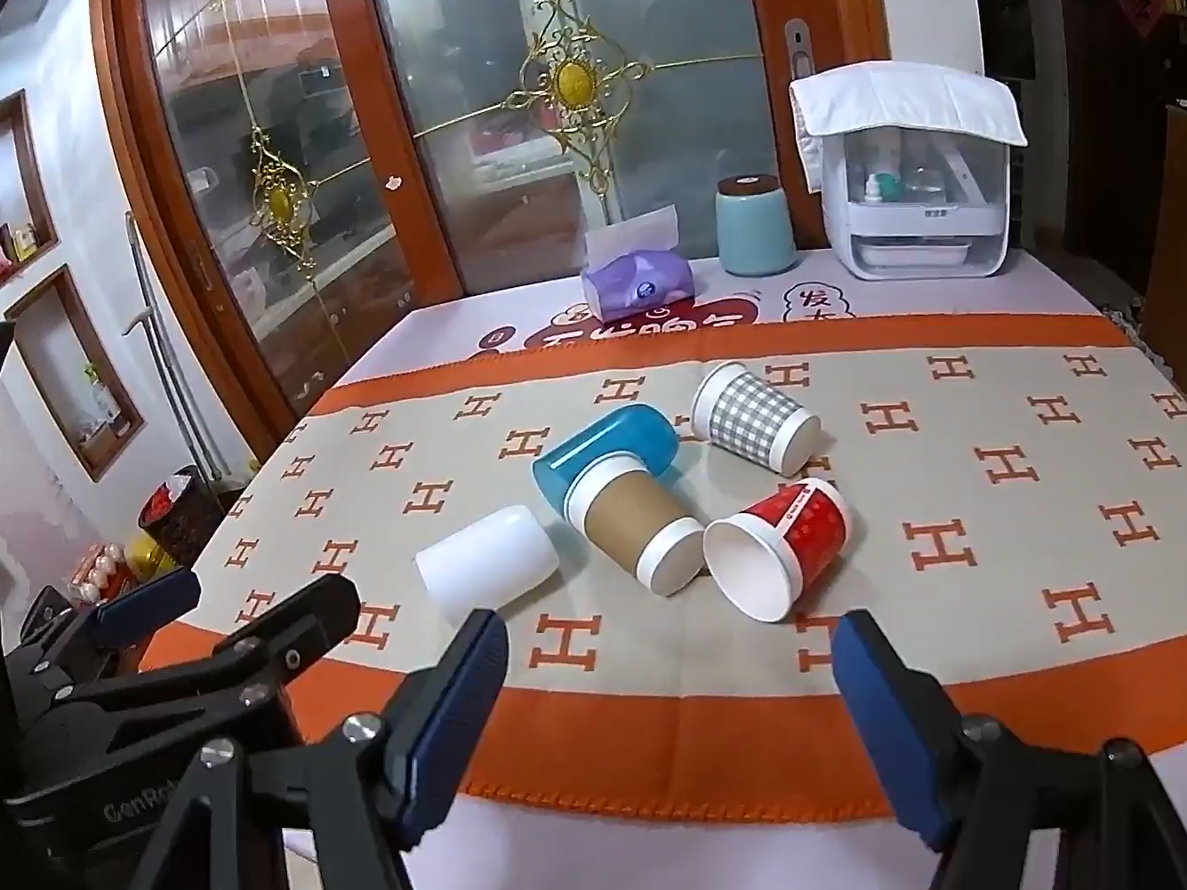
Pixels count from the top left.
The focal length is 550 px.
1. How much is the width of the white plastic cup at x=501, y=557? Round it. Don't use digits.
Six centimetres
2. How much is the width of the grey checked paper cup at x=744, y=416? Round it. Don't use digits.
Six centimetres
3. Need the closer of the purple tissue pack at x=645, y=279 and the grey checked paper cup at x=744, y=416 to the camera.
The grey checked paper cup
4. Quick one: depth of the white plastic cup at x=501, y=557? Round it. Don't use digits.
Thirty-five centimetres
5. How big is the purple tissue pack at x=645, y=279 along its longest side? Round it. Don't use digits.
Fifteen centimetres
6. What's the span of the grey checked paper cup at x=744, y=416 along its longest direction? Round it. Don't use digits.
Ten centimetres
